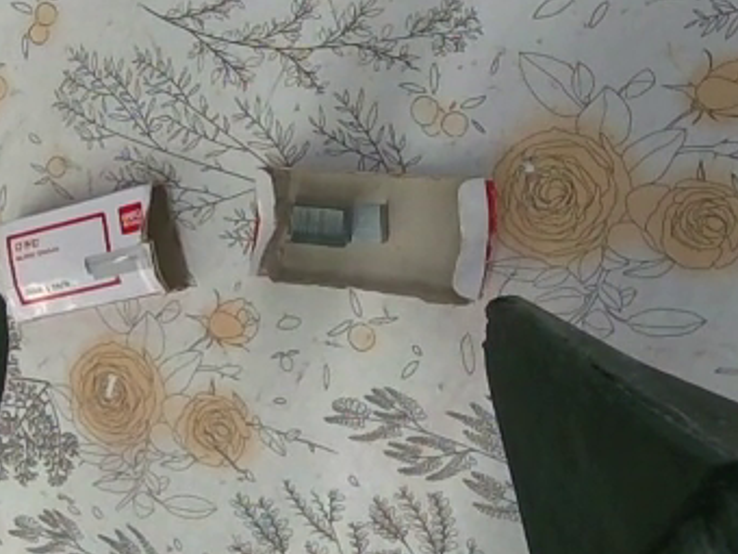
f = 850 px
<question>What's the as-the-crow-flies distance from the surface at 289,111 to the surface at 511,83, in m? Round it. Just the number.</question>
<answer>0.07</answer>
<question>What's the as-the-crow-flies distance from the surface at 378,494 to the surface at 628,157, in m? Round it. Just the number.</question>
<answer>0.13</answer>
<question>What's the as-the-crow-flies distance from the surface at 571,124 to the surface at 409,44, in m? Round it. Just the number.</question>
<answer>0.06</answer>
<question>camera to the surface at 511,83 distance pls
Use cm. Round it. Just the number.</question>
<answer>27</answer>
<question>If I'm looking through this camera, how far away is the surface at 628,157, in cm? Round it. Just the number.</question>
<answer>26</answer>
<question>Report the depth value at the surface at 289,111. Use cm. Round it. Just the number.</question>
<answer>29</answer>
